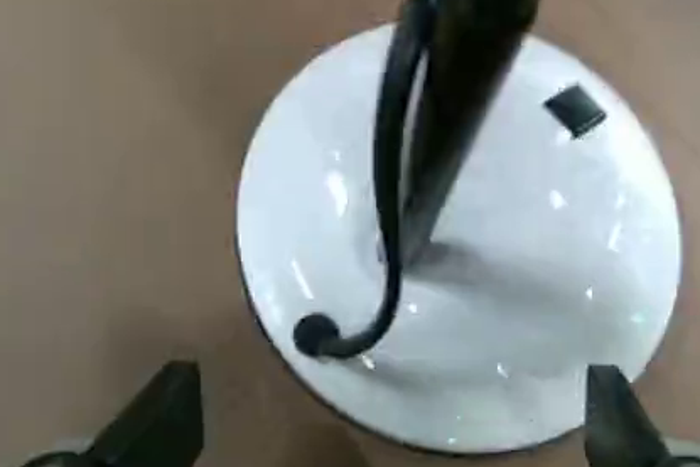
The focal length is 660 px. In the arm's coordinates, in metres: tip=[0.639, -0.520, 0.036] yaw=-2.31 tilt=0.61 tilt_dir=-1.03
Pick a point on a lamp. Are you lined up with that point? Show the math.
Lamp: pixel (398, 425)
Where the gripper would land if it went straight down: (386, 388)
Gap right in the picture ~ 0.004 m
Gap up in the picture ~ -0.010 m
Picture right, in the arm's axes = (cos(yaw), sin(yaw)) = (cos(-2.31), sin(-2.31)) = (-0.674, -0.739)
Picture up, in the arm's axes = (-sin(yaw), cos(yaw)) = (0.739, -0.674)
Move = gap right * picture right + gap up * picture up = 0.004 * (-0.674, -0.739) + (-0.010) * (0.739, -0.674) = (-0.010, 0.004) m
Goal = tip + move = (0.639, -0.520) + (-0.010, 0.004) = (0.629, -0.516) m
Distance to move = sqrt((-0.010)**2 + 0.004**2) = 0.011 m
Lined up (within 0.02 m)? 0.011 < 0.02, so yes
